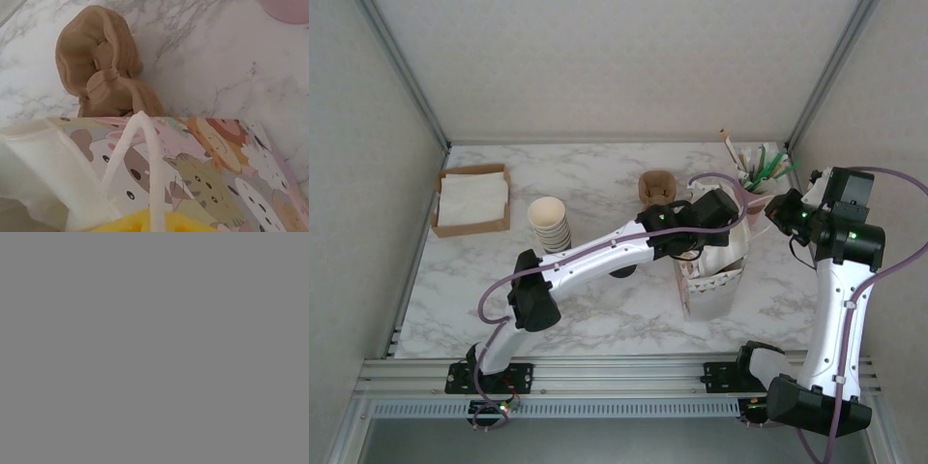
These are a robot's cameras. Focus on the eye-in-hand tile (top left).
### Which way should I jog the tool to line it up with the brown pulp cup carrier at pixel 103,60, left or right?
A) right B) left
B) left

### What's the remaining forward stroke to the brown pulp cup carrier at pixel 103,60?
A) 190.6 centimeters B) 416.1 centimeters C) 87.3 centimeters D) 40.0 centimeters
D) 40.0 centimeters

